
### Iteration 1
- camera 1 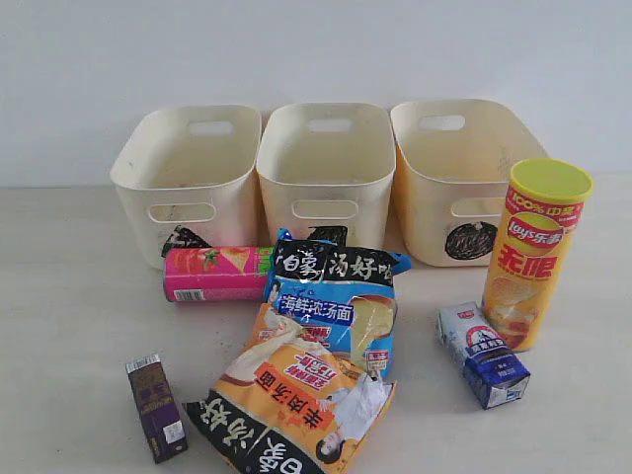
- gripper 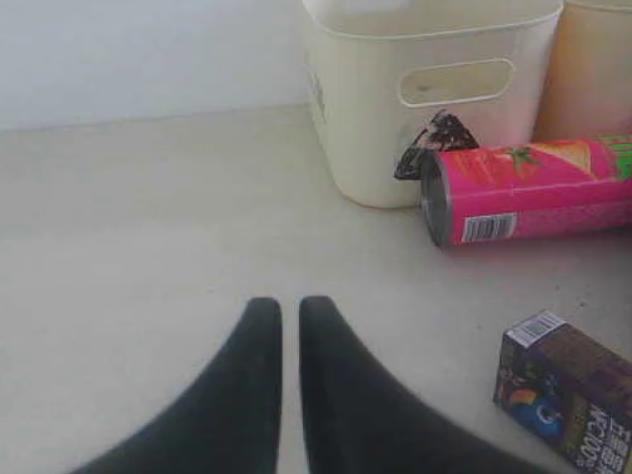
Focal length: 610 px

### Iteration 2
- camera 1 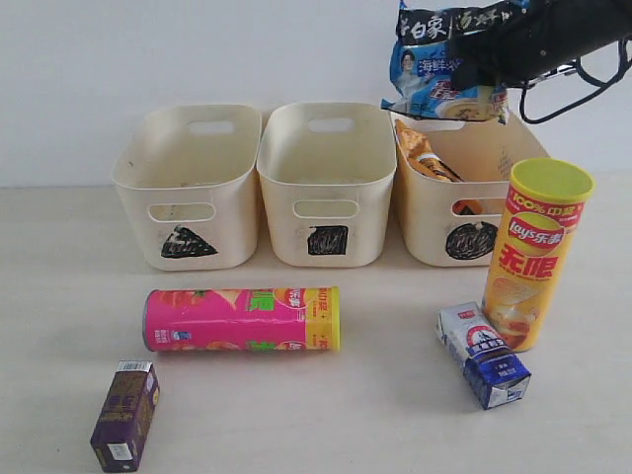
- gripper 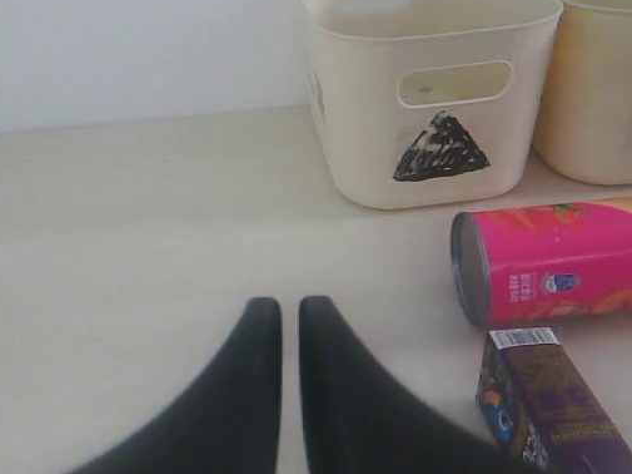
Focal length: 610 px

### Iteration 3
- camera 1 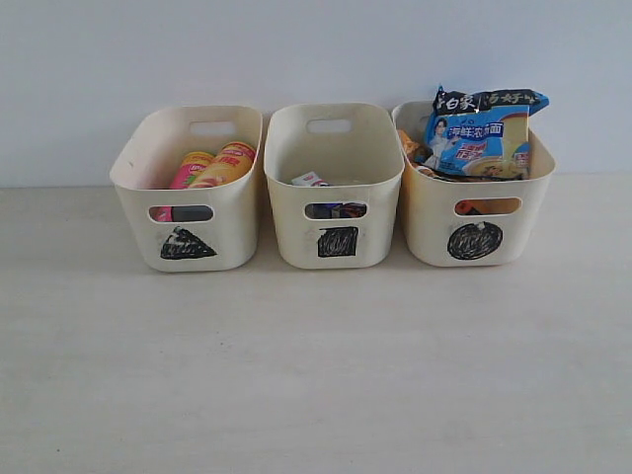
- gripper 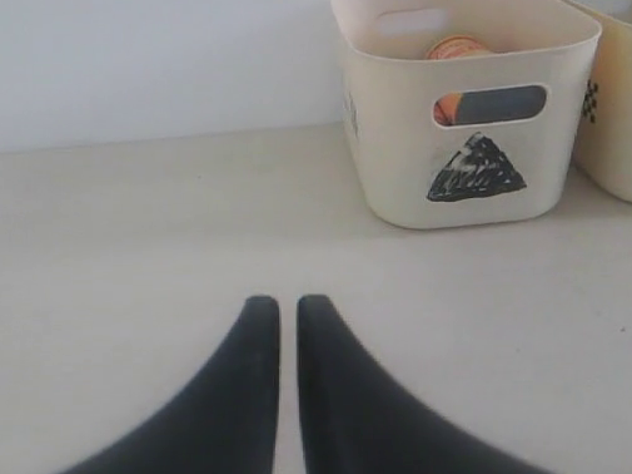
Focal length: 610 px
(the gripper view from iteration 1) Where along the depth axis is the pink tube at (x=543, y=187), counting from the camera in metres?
0.390 meters
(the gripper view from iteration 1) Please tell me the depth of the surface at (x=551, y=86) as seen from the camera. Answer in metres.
0.507 meters
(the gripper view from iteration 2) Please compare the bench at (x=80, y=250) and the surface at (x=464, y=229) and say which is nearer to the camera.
the surface at (x=464, y=229)
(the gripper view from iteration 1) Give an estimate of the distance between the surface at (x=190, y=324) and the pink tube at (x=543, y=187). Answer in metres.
0.239 meters
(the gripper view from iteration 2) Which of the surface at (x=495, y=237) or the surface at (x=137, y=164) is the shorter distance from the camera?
the surface at (x=495, y=237)
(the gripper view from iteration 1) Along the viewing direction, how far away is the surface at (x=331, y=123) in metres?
0.478 meters
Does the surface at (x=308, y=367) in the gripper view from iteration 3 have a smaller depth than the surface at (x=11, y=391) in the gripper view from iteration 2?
yes
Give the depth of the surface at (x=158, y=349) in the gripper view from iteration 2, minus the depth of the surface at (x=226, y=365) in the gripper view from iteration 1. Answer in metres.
0.297 meters
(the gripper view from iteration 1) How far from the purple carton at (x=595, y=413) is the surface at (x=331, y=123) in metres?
0.281 meters
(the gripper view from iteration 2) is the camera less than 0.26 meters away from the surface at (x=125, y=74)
no
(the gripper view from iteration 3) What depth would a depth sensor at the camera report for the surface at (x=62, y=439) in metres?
0.352 meters
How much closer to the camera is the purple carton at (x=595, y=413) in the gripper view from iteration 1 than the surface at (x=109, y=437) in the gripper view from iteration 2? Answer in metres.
0.061 meters
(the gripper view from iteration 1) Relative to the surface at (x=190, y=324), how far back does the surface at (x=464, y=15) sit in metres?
0.200 meters
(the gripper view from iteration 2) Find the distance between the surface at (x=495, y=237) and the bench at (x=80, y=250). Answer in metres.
0.308 meters
